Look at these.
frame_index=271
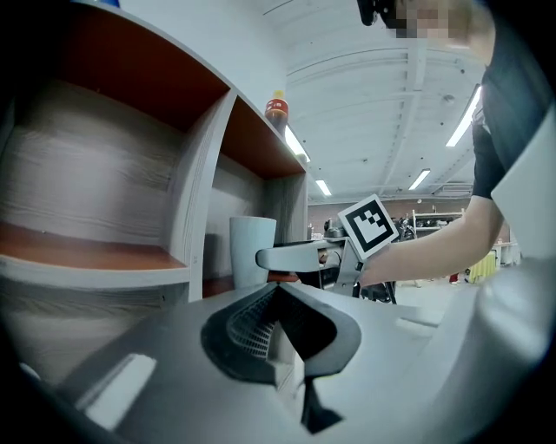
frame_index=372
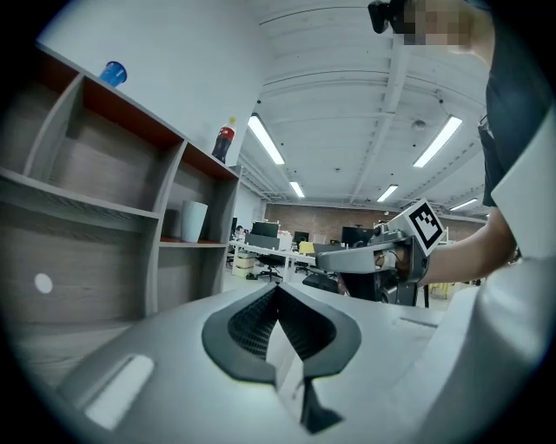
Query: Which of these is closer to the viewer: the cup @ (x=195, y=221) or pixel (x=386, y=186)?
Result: cup @ (x=195, y=221)
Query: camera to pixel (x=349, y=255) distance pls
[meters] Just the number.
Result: 0.137
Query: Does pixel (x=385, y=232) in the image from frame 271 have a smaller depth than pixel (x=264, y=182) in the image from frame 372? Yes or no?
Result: yes
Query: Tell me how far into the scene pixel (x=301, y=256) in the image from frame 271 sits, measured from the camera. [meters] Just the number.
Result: 0.153
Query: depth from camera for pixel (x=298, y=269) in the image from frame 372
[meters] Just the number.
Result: 3.958
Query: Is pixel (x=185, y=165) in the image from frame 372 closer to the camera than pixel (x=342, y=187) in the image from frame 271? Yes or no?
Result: yes
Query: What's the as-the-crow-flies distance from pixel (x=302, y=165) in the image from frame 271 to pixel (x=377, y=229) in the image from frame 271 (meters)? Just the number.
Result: 0.236
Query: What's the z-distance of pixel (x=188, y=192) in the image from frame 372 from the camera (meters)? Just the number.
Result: 0.429
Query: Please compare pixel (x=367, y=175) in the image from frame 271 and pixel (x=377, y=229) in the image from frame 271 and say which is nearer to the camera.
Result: pixel (x=377, y=229) in the image from frame 271
